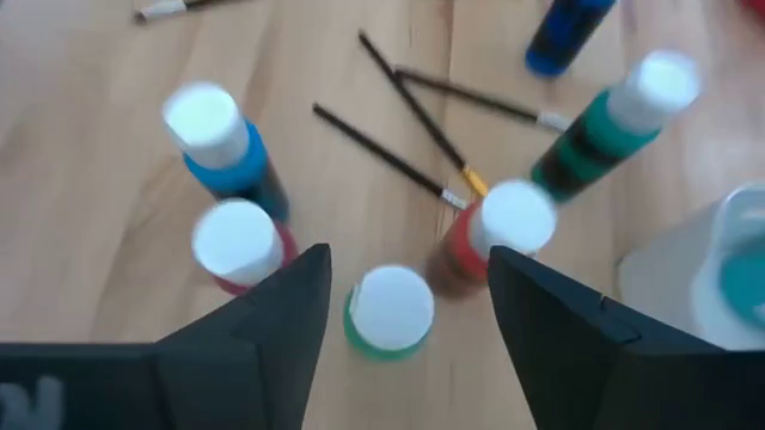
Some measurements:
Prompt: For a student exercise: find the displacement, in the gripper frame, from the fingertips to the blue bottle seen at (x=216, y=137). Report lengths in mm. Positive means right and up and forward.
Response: [-70, +33, +47]

